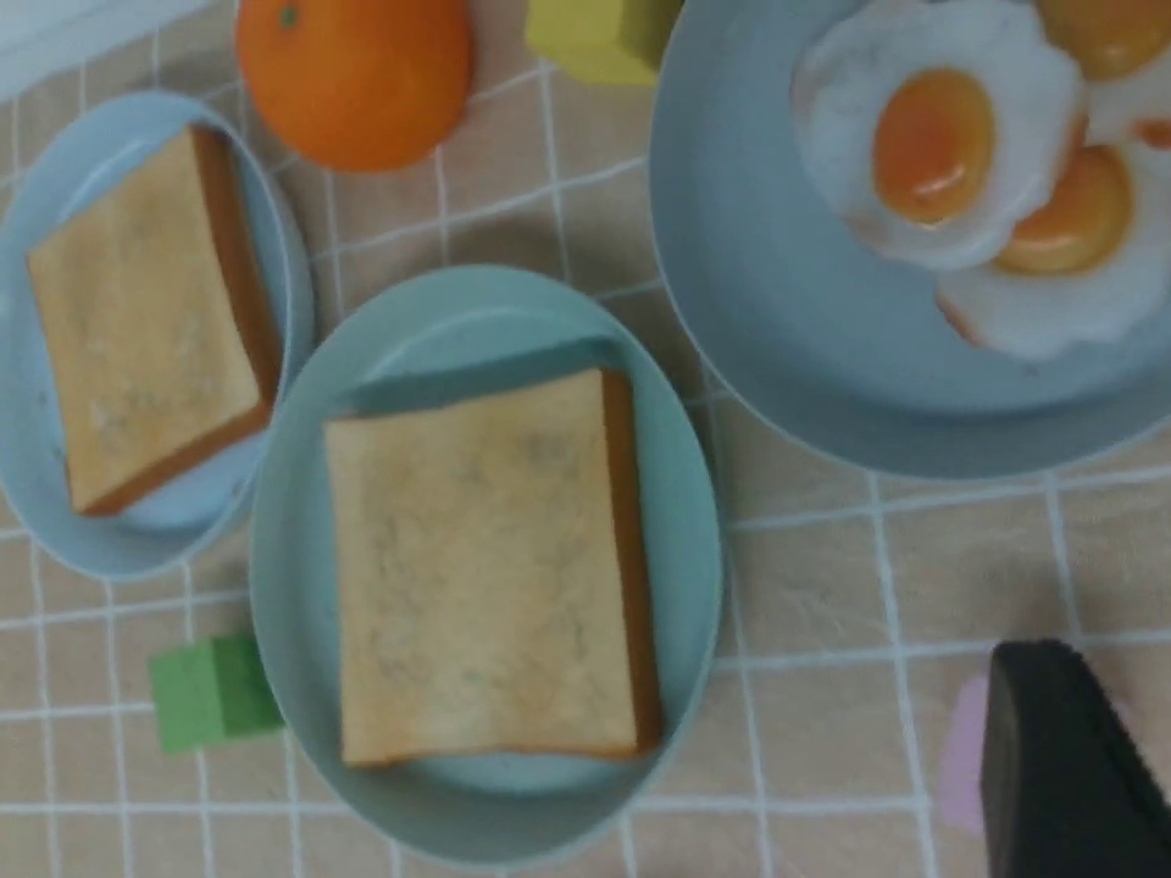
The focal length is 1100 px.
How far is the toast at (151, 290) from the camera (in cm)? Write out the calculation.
Actual size: about 12.2 cm
Edge pixels: (130, 174), (185, 471)
Size in the image = sqrt((185 - 130)^2 + (471 - 174)^2) = 302 px
Depth = focal length * actual size / size in the image = 1100 * 12.2 / 302 = 44.4 cm
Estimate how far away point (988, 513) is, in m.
0.298
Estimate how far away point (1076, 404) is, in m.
0.286
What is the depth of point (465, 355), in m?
0.383
